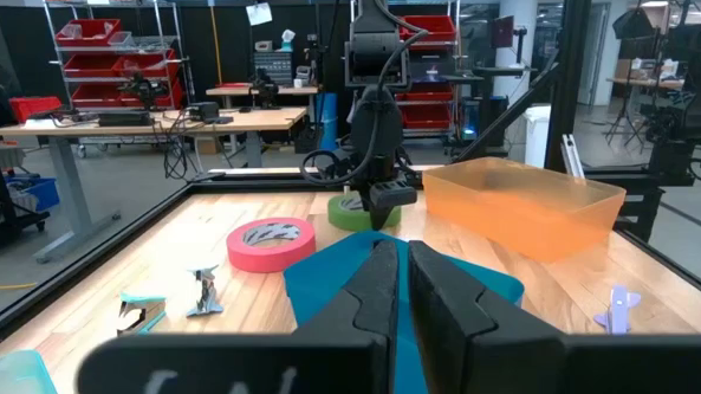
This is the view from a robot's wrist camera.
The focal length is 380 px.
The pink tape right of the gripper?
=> nope
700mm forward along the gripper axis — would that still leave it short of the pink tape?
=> nope
